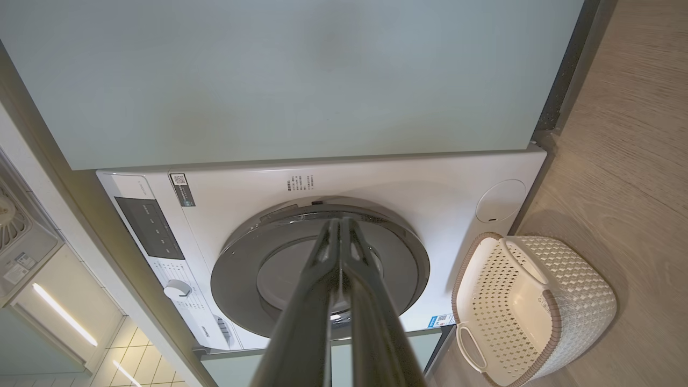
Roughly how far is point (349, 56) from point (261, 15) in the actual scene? 12.4cm.
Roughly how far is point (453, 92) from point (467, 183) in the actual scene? 19.0cm.
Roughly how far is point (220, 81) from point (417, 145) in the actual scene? 32.6cm.
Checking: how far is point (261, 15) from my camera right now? 33.3cm.
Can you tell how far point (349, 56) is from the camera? 37.2cm.
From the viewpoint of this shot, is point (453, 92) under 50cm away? Yep.
